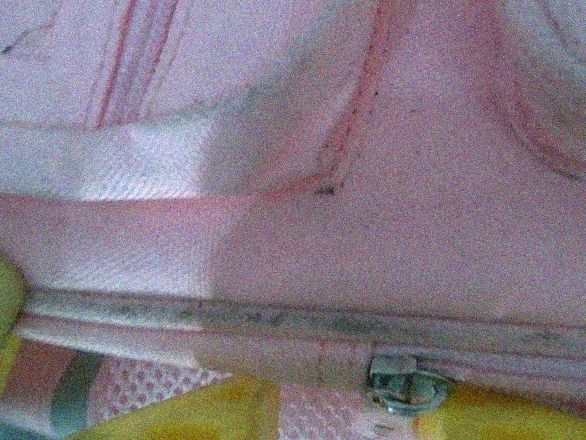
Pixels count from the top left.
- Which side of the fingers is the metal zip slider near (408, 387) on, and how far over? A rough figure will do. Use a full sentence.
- The left-right offset of the metal zip slider near (408, 387) with respect to the end effector is 8 mm to the right.
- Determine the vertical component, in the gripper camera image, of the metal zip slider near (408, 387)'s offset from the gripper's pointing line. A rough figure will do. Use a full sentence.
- For the arm to point straight at the metal zip slider near (408, 387), its up/down shift in the gripper's own frame is 18 mm up.
